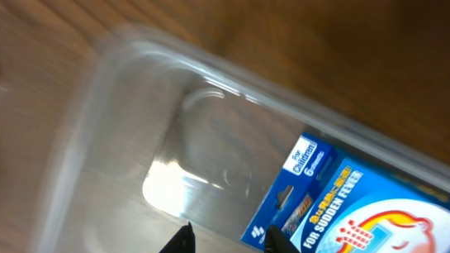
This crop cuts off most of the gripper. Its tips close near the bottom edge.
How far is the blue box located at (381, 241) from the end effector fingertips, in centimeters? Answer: 11.9 cm
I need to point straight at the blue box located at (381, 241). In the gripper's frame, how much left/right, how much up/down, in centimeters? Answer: 9.4 cm to the right, 5.0 cm down
